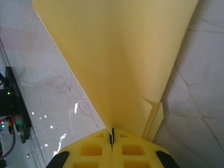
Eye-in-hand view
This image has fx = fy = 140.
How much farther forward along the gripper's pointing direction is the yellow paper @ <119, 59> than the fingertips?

About 0.7 inches

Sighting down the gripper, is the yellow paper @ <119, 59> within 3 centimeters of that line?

No

